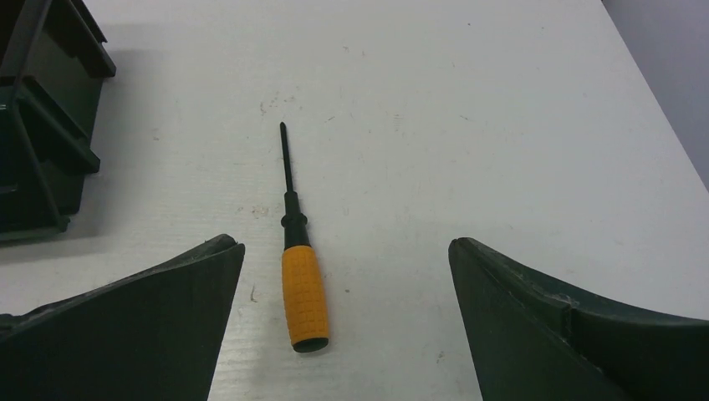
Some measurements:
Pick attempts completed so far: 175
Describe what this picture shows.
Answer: A screwdriver with an orange and black handle lies on a pale surface between two dark gripper fingers, with part of a dark container at the upper left.
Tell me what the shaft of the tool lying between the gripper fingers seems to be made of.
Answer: The shaft seems to be made of metal.
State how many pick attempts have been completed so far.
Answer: 175 pick attempts
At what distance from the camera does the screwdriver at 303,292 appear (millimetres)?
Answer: 190 mm
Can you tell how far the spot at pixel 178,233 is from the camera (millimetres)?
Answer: 223 mm
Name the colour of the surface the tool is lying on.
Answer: The surface is a pale grey or off-white.
